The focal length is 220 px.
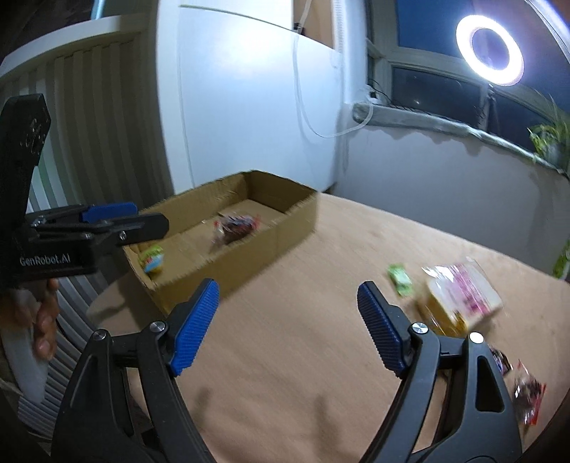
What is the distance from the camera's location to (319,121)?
0.617m

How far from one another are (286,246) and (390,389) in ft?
0.700

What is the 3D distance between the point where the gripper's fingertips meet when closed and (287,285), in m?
0.121

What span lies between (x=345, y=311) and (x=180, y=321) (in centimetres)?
17.9

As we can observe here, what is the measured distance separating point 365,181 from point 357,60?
533 mm

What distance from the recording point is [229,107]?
0.349 metres

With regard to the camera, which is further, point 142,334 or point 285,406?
point 285,406

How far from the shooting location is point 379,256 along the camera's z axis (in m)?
0.282

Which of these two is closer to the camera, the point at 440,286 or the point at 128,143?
the point at 440,286

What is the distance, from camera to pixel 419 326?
0.069m

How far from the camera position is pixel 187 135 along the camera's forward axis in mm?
301

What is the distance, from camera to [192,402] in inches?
4.89

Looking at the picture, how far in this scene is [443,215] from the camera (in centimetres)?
64.1

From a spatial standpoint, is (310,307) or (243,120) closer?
(310,307)

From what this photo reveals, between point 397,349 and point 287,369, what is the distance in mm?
129

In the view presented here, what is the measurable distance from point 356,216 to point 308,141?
0.330m

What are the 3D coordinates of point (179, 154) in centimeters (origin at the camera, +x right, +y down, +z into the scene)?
(-16.2, -10.8, 29.3)

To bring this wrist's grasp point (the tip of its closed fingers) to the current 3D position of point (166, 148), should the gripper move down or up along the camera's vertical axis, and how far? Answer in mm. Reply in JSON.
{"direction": "up", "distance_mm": 148}

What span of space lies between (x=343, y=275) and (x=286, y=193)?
16.4 cm

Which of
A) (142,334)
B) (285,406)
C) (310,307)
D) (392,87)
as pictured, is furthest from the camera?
(392,87)

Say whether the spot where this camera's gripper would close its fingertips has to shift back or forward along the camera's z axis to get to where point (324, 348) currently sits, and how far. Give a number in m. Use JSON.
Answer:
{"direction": "forward", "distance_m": 0.046}

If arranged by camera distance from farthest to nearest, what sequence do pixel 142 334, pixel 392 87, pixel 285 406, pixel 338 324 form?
pixel 392 87, pixel 338 324, pixel 285 406, pixel 142 334

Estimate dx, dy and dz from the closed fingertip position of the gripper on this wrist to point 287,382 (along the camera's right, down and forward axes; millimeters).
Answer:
(1, 94, 18)

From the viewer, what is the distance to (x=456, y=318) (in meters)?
0.146

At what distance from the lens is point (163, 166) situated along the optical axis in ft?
0.984

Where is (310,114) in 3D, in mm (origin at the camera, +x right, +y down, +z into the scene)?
(71, -316, 567)

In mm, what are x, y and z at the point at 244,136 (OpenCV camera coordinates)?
(-83, -176, 406)
